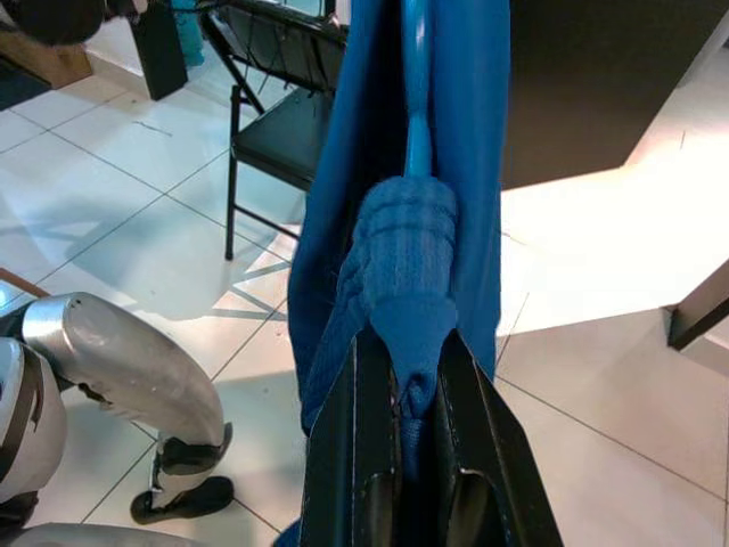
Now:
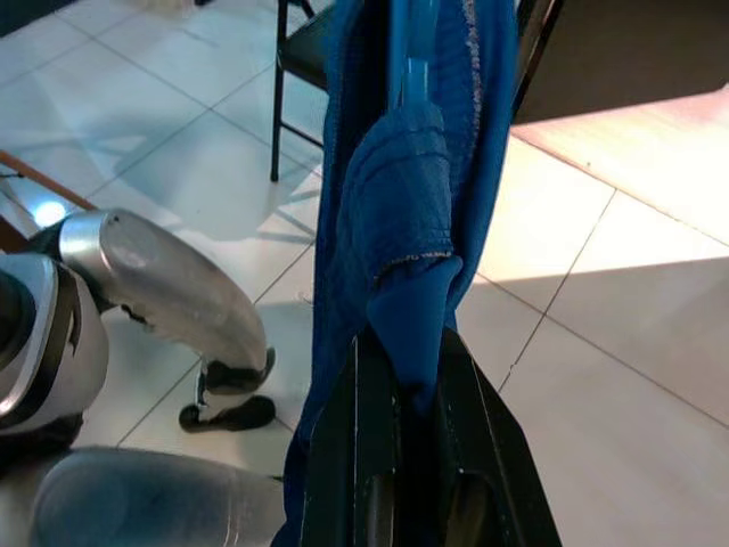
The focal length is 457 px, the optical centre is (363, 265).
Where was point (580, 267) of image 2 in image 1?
[520, 327]
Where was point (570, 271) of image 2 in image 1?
[511, 332]
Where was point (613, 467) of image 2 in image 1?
[570, 519]
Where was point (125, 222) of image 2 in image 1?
[87, 305]
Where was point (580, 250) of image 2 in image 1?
[519, 310]
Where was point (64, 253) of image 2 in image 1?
[27, 336]
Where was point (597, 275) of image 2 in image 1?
[536, 333]
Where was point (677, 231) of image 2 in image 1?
[601, 289]
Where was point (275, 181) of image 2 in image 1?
[229, 260]
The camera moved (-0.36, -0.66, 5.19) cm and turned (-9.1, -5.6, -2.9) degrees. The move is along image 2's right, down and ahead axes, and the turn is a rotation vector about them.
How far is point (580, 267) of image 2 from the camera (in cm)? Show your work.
Match in image 1: (520, 327)
Lens distortion: small
Without the rotation = (520, 327) rotated by (9.1, 5.6, 2.9) degrees = (568, 264)
Shift in x = 568 − 580 = -12 px
Pixels from centre = 568 − 363 = 205 px
Depth = (focal length × move right − pixels from centre × move ahead) ÷ shift = (457 × (-0.36) − 205 × 5.19) ÷ (-12) = (-164.52 − 1063.95) ÷ (-12) = -1228.47 ÷ (-12) = 102.4 cm
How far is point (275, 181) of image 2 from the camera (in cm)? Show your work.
Match in image 1: (229, 260)
Lens distortion: small
Without the rotation = (229, 260) rotated by (9.1, 5.6, 2.9) degrees = (277, 182)
Shift in x = 277 − 275 = 2 px, too small to triangulate
Depth by eye ≈ 122.8 cm
